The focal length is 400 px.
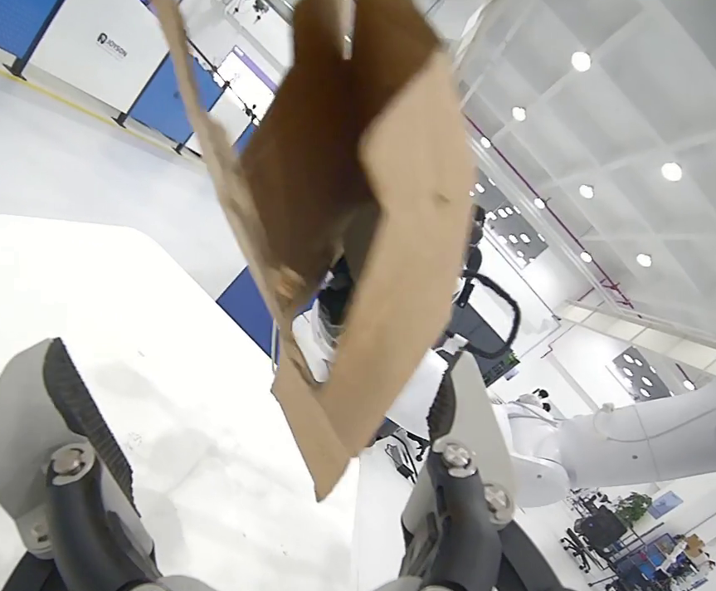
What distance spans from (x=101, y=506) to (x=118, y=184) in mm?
3295

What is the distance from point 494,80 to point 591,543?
6.829 meters

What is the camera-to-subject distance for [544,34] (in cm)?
536.5

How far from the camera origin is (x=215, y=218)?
4248 mm

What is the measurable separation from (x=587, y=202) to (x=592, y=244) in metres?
0.694

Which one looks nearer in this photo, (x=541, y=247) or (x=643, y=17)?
(x=643, y=17)

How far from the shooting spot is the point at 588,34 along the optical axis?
4952 mm

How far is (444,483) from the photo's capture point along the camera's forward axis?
8.8cm

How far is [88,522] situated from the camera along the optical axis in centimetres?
6.4

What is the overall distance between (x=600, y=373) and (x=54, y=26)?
8148mm

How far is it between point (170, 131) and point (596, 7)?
15.818 ft

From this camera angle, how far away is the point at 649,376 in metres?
6.804

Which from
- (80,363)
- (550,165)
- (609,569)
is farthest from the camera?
(550,165)

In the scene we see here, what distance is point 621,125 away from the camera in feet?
18.264

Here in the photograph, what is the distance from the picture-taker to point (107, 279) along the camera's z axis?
498 mm

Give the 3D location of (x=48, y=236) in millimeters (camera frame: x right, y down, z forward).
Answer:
(-394, -82, 462)

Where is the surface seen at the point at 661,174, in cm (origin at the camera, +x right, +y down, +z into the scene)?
(378.0, -149.5, 563.1)

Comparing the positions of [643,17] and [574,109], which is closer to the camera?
[643,17]

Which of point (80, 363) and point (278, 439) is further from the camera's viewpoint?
point (278, 439)

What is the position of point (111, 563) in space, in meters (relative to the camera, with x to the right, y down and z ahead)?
(-0.044, 0.048, 0.059)

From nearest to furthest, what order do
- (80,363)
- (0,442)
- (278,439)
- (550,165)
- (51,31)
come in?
1. (0,442)
2. (80,363)
3. (278,439)
4. (51,31)
5. (550,165)

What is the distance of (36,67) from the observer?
2.965m

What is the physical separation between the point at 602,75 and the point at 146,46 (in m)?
4.992
